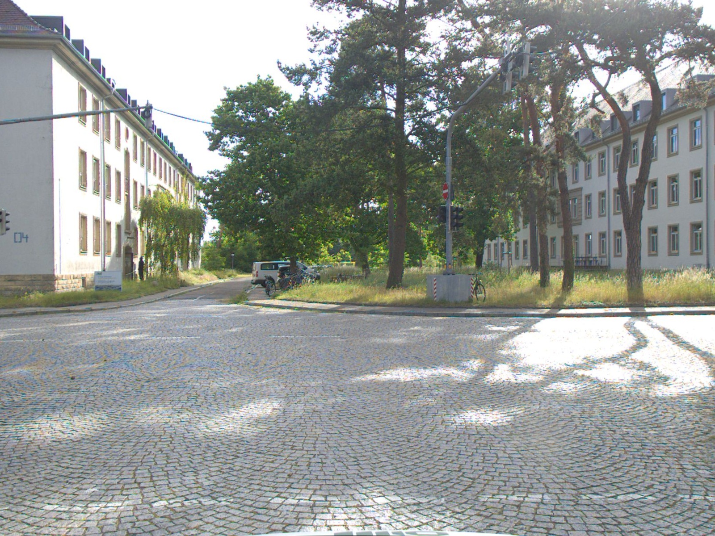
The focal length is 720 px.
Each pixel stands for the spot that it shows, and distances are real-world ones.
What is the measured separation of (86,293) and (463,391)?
1298 inches

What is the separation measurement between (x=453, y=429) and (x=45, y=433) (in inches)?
150

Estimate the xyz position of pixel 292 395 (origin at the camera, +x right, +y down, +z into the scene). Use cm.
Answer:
(-77, 143, 855)

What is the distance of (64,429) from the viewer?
6926 millimetres

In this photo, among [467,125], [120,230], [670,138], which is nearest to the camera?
[467,125]

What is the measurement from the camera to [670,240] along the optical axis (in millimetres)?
54207

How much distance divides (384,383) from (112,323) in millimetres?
12674

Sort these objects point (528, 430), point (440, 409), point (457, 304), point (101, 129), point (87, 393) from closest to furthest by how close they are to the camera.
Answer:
point (528, 430)
point (440, 409)
point (87, 393)
point (457, 304)
point (101, 129)

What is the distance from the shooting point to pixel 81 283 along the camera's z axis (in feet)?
131

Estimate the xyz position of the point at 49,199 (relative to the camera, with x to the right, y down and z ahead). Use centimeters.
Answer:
(-1509, -318, 3524)

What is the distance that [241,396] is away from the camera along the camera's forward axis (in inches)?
330

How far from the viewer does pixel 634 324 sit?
18407mm

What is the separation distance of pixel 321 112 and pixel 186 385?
21878mm

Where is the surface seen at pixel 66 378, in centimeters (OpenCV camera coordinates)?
(-404, 146, 1001)

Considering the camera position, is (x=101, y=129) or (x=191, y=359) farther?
(x=101, y=129)

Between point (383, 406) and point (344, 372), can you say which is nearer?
point (383, 406)

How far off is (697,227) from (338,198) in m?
33.1

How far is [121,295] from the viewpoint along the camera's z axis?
3444 centimetres

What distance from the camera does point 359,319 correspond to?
2041 cm

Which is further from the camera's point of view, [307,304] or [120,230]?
[120,230]

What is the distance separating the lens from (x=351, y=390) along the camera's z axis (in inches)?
349

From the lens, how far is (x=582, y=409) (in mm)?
7762

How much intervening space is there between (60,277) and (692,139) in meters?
42.5
